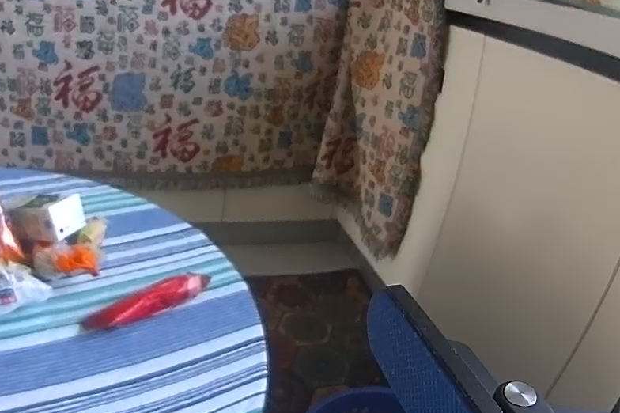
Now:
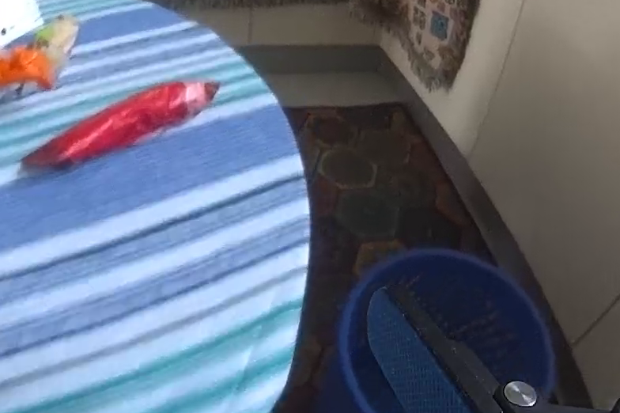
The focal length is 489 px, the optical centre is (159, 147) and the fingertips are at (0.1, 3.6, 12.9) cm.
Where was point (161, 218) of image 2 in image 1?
[175, 362]
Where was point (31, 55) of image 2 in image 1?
[86, 253]
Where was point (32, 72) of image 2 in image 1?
[88, 265]
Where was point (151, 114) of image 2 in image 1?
[166, 297]
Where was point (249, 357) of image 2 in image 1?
out of view
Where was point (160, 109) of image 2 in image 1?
[172, 294]
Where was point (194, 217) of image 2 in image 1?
[196, 362]
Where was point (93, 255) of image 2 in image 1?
[134, 383]
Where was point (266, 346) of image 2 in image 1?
out of view
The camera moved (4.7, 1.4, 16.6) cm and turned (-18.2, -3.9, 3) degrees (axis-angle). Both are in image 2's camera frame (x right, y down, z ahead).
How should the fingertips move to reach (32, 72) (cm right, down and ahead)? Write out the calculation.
Same point in image 1: (88, 265)
Lens distortion: small
Without the rotation = (88, 265) rotated by (18.2, 3.9, -3) degrees = (125, 110)
Parallax in x = 125 - 32 = 93 px
Pixels from centre = 125 - 159 = -34 px
Depth = (focal length · move right - pixels from centre · move ahead) / parallax = (489 · 4.7 - (-34) · 16.6) / 93 = (2298.3 - (-564.4)) / 93 = 2862.7 / 93 = 30.8 cm
Right of the camera ≈ -8.2 cm
Down from the camera ≈ -4.9 cm
Offset = (right, down, depth) - fingertips = (-8.2, -4.9, 30.8) - (0.1, 3.6, 12.9) = (-8.3, -8.5, 17.9) cm
Between the fingers? no
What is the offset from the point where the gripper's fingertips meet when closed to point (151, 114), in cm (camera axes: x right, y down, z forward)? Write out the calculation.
Same point in image 1: (166, 297)
Lens distortion: small
Without the rotation = (166, 297) rotated by (18.2, 3.9, -3) degrees = (202, 136)
Parallax in x = 202 - 151 = 51 px
Pixels from centre = 202 - 159 = 43 px
Depth = (focal length · move right - pixels from centre · move ahead) / parallax = (489 · 4.7 - 43 · 16.6) / 51 = (2298.3 - 713.8) / 51 = 1584.5 / 51 = 31.1 cm
Right of the camera = (x - centre x) · depth / focal length = (151 - 159) · 31.1 / 489 = -0.5 cm
Down from the camera = (y - centre y) · depth / focal length = (114 - 147) · 31.1 / 489 = -2.1 cm
Offset = (right, down, depth) - fingertips = (-0.5, -2.1, 31.1) - (0.1, 3.6, 12.9) = (-0.6, -5.7, 18.2) cm
Between the fingers? no
